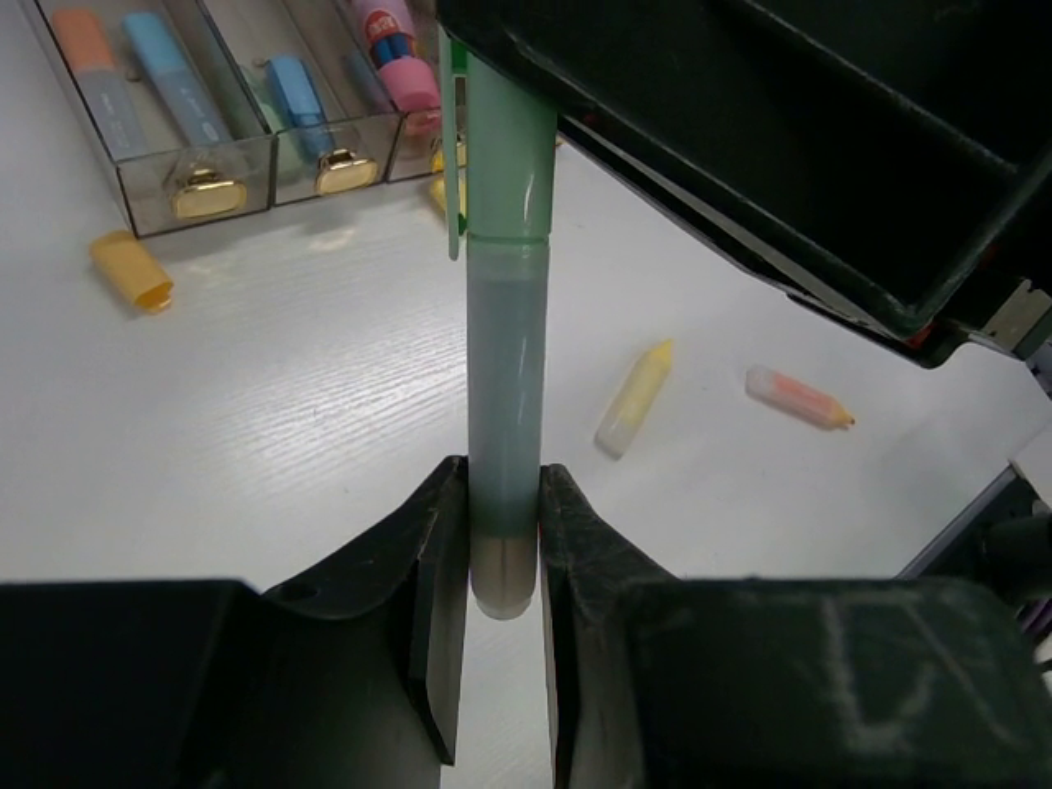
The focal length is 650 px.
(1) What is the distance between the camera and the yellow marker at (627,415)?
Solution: around 43.6 cm
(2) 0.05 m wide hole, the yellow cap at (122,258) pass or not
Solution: yes
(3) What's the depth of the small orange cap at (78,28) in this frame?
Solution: around 36.4 cm
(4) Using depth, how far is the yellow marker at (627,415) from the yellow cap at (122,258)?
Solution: around 30.8 cm
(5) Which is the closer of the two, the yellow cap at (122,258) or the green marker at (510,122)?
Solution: the green marker
